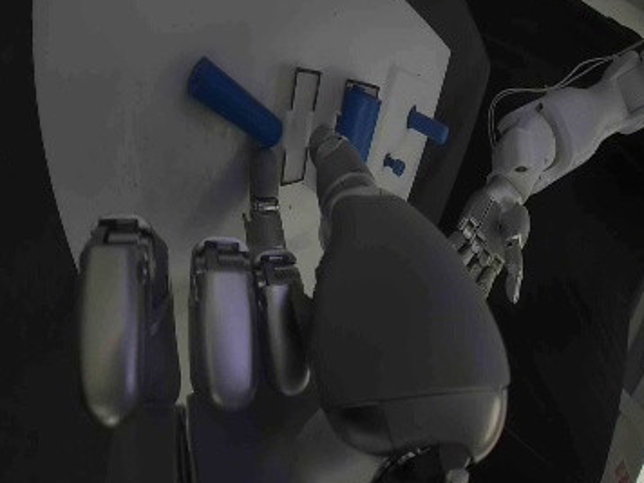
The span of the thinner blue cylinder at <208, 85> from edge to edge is 15 millimetres.
